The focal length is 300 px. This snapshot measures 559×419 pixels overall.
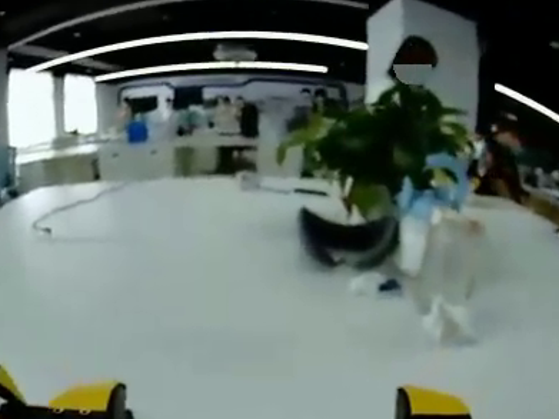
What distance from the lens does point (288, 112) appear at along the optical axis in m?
3.538

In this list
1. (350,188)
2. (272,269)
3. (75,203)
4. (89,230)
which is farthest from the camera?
(75,203)

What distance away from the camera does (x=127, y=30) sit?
3804 millimetres

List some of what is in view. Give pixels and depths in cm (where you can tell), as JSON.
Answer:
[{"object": "clear cup", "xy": [446, 275]}, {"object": "potted plant", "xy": [376, 162], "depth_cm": 48.9}]

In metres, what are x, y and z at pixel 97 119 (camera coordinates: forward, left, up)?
(4.738, 3.315, 1.780)

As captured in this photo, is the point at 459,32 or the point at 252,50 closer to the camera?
the point at 459,32

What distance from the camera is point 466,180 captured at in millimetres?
428

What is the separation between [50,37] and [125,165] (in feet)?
10.319

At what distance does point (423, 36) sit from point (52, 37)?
16.794 feet

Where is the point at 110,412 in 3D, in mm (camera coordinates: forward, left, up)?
(68, 53, -63)

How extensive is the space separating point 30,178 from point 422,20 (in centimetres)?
439.6

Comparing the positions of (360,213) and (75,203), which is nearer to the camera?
(360,213)

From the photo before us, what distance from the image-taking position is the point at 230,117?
13.310ft

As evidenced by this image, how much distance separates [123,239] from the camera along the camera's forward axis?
56.9cm

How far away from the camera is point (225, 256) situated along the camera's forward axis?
1.696 ft

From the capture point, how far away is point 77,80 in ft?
14.232

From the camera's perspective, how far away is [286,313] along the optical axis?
14.52 inches

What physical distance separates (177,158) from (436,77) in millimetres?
2807
